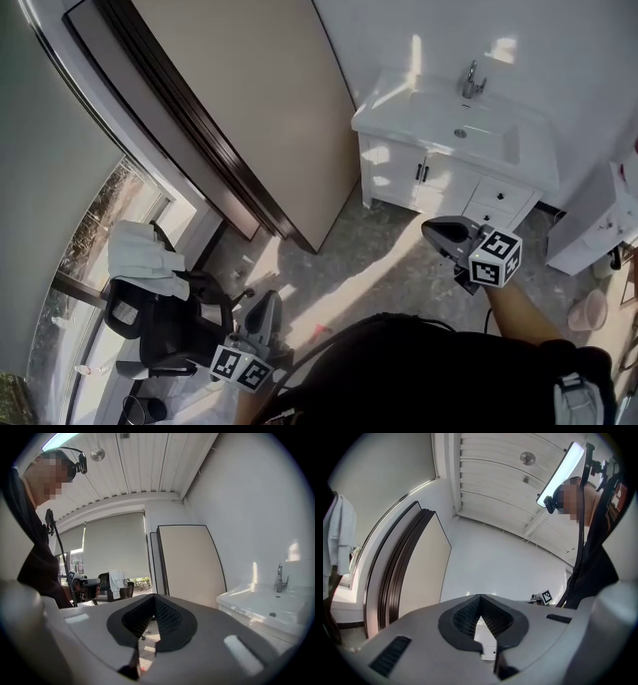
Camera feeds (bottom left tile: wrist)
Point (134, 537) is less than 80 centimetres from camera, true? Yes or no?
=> no
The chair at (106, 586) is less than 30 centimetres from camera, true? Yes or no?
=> no
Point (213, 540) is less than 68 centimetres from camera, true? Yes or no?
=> no
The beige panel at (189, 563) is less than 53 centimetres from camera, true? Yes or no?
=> no
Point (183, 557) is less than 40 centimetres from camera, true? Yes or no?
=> no
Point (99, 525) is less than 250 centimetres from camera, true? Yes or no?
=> yes
